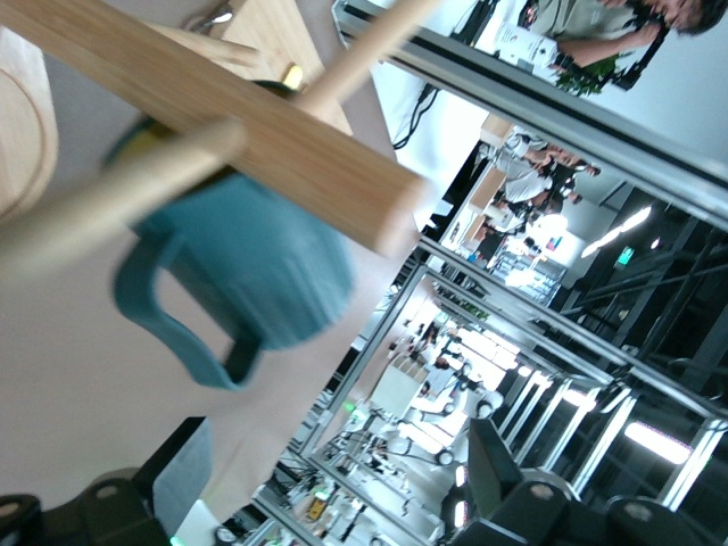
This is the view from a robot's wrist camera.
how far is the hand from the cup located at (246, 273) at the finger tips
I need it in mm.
Looks like 72 mm.
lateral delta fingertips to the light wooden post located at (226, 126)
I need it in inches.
My estimate is 1.0 in left.
